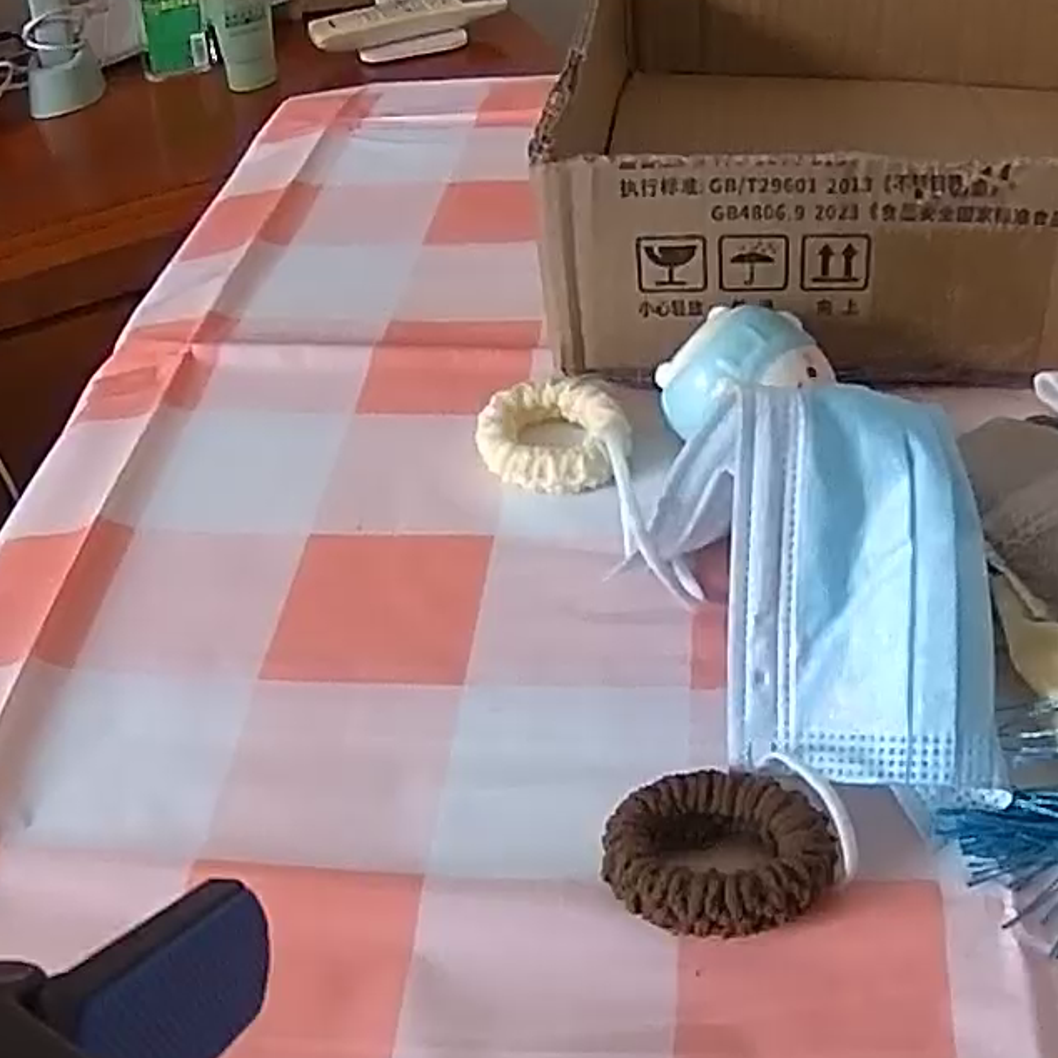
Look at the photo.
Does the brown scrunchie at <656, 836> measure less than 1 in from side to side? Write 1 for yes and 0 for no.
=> 0
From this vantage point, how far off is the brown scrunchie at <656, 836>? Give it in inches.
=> Close to 10.1 in.
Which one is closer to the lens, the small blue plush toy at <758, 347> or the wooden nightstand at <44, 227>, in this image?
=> The small blue plush toy is closest.
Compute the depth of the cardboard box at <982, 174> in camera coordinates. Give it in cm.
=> Depth: 33.4 cm.
